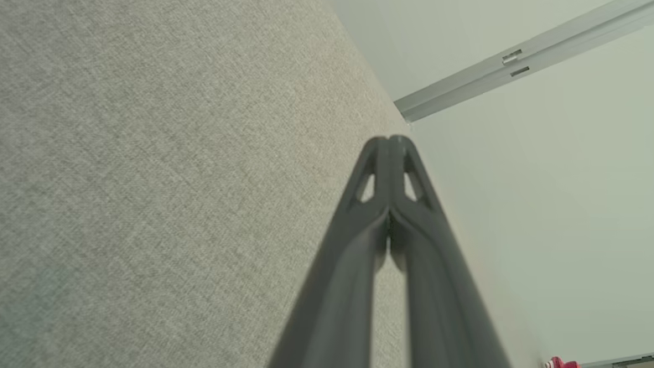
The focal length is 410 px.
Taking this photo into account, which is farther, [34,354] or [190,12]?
[190,12]

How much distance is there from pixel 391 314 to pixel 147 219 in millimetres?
183

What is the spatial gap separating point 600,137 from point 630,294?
18.67 inches

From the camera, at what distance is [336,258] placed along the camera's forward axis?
0.234 ft

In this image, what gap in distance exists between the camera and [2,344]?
0.464 feet

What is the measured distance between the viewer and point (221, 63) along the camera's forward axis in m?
0.242

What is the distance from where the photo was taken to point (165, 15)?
0.220 meters

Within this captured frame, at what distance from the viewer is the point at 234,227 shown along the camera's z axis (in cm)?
21.6

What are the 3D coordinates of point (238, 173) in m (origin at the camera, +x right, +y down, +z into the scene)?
(-0.047, -0.007, 0.227)

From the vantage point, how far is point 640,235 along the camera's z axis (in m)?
0.846

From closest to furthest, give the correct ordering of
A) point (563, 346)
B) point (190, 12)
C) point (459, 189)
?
1. point (190, 12)
2. point (459, 189)
3. point (563, 346)

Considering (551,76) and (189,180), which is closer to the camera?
(189,180)

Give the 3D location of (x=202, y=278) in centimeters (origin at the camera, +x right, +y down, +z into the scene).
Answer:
(-5.5, 4.1, 19.6)

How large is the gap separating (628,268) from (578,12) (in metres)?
0.645

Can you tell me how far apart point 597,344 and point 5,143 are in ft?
4.414

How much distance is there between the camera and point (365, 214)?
8.0 centimetres

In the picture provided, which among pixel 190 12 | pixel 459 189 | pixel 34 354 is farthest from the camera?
pixel 459 189

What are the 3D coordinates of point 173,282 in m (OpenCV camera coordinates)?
(-0.064, 0.041, 0.186)

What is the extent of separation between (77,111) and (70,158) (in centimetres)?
2.0

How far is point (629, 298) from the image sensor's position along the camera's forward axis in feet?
3.152

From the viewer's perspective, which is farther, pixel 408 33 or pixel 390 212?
pixel 408 33

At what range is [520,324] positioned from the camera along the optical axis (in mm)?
576

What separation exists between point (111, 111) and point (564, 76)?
74.3cm
